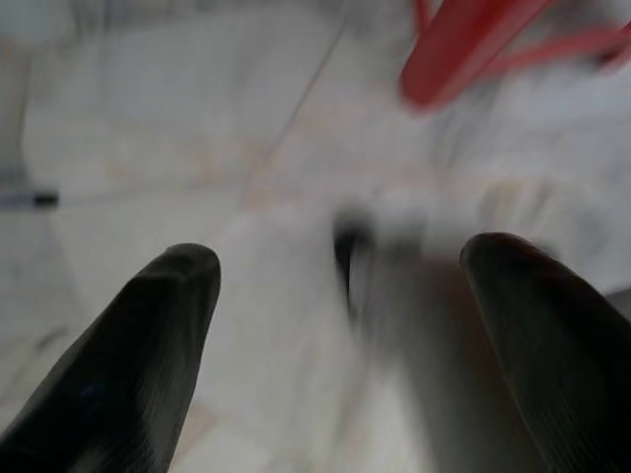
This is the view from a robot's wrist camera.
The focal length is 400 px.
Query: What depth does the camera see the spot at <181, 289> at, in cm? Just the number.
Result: 7.6
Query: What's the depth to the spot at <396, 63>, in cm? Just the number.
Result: 60.6
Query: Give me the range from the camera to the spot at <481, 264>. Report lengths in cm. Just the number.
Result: 9.3
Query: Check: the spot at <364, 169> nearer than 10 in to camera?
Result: No.
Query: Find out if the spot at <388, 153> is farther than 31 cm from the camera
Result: Yes.
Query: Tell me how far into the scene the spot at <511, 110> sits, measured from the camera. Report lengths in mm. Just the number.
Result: 613
